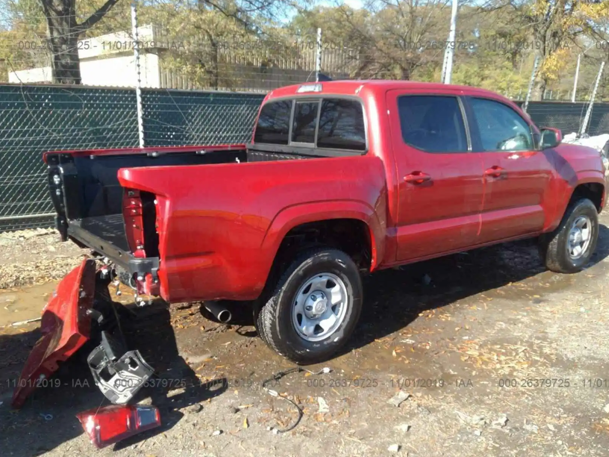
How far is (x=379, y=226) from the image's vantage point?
401 cm

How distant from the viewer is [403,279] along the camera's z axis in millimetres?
5813

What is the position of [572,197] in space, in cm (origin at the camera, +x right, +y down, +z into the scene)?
(303, -35, 597)

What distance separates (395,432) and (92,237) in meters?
2.50

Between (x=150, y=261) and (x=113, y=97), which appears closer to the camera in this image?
(x=150, y=261)

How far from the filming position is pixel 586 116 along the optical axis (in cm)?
1425

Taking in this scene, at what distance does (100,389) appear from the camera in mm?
3177

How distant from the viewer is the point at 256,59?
13.1m

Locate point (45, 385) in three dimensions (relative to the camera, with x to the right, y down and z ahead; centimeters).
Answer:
(-175, 106, 350)

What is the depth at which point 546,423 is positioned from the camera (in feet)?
10.7

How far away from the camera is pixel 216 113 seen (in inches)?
324

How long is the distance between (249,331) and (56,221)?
1.85 metres

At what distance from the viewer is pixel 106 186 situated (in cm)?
450

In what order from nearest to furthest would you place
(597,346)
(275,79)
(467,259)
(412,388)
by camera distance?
(412,388), (597,346), (467,259), (275,79)

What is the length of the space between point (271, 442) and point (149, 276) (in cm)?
123

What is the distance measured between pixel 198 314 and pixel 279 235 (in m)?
1.67

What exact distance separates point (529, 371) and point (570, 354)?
54 centimetres

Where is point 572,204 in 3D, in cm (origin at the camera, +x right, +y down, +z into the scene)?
(301, -27, 593)

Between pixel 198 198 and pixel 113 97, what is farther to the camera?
pixel 113 97

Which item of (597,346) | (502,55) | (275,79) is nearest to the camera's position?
(597,346)

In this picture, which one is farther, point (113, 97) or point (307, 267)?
point (113, 97)

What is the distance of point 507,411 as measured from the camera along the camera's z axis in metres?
3.38

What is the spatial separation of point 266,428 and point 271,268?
1075mm
